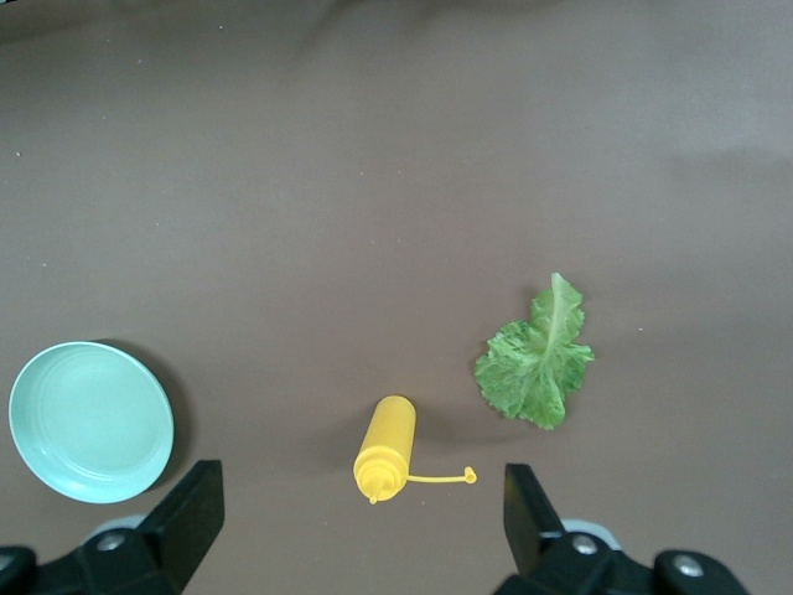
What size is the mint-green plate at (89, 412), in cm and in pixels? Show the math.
Real span ≈ 19.6 cm
Edges: (10, 422), (172, 422)
Apparent span = 172 - 10 = 162 px
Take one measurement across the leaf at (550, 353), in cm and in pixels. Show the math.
Real span ≈ 13.5 cm
Edges: (497, 409), (584, 320)
Apparent span = √((584 - 497)² + (409 - 320)²) = 124 px
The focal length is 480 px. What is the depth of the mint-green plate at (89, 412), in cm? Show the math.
Distance from the camera = focal length × real span / apparent span = 480 × 19.6 / 162 = 58.1 cm
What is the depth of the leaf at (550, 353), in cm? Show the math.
Distance from the camera = focal length × real span / apparent span = 480 × 13.5 / 124 = 52.3 cm
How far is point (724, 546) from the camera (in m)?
0.55
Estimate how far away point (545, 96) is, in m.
0.49
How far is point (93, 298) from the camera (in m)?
0.56
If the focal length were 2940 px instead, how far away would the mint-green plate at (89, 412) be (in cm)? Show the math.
Distance from the camera = focal length × real span / apparent span = 2940 × 19.6 / 162 = 355.7 cm
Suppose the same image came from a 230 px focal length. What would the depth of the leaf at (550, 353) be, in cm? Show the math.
Distance from the camera = focal length × real span / apparent span = 230 × 13.5 / 124 = 25.0 cm
